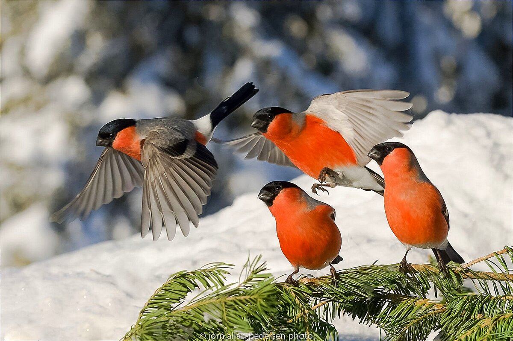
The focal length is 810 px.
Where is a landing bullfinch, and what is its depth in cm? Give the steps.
Location: (156, 167)
Edge pixels: (59, 222), (257, 90)
Span in pixels = sqrt((257 - 59)**2 + (222 - 90)**2) = 238 px
Actual span ~ 21.5 cm
Depth = focal length * actual span / span in pixels = 810 * 21.5 / 238 = 73.2 cm
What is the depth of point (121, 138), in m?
0.727
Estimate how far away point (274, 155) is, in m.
0.782
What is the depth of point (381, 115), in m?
0.689
